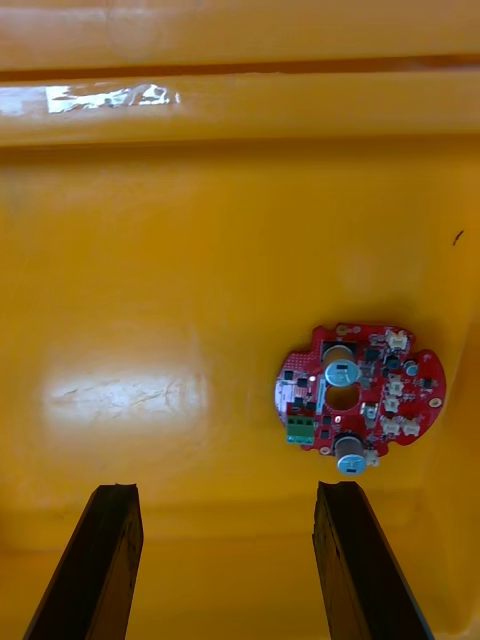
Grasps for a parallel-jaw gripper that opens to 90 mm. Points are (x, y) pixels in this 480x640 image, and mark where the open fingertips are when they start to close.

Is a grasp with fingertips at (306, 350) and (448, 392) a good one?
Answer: Yes

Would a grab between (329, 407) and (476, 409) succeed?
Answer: No

